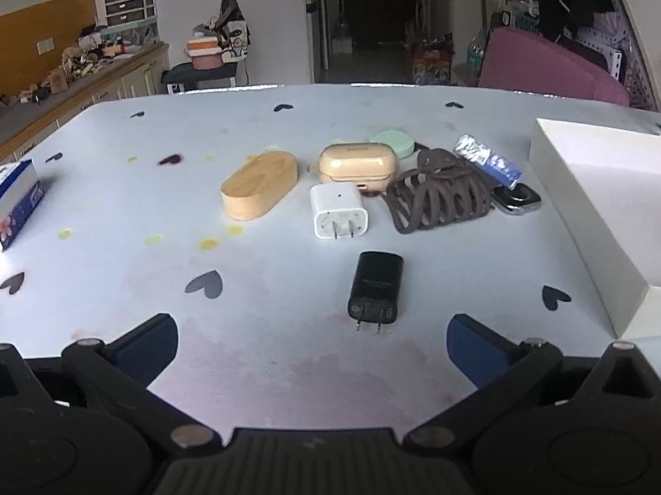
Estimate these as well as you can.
[request] the depth at the black charger? I need it in centimetres. Digits only.
[reply] 25.0
[request] will need to grip the black charger, how wide is it
I need it in centimetres. Digits only.
[reply] 2.9
[request] Estimate the real-world distance between the black charger located at column 376, row 284 and the empty white tray located at column 641, row 218. I need it in centimetres. Digits only.
[reply] 30.0
[request] From this vantage point, how far off is the table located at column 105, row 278? I need it in centimetres. Digits only.
[reply] 29.5
